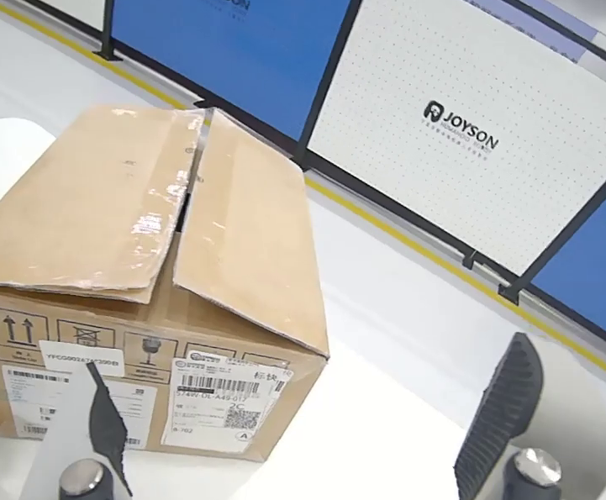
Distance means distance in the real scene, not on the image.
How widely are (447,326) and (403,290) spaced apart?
259 millimetres

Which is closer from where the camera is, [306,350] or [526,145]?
[306,350]

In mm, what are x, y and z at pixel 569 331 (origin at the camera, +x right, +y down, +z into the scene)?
(1496, 464, 2180)

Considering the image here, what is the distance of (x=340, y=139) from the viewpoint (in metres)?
2.444

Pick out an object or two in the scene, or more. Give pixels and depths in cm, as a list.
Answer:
- box (130, 215): 28.9 cm

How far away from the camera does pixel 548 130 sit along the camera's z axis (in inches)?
79.24

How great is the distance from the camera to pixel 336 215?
225.0 centimetres

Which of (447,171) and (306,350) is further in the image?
(447,171)

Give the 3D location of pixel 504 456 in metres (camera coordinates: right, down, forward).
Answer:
(0.042, 0.043, 0.078)

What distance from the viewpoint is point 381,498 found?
0.368 metres

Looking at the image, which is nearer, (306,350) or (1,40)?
(306,350)

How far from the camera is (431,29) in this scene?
6.787 ft

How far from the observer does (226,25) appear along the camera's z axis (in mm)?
2442

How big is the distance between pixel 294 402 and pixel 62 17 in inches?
133.81

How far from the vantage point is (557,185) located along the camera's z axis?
207.6 centimetres

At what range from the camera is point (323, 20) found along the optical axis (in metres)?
2.237

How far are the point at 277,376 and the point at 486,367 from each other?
1627 mm

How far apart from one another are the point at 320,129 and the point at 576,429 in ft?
8.182
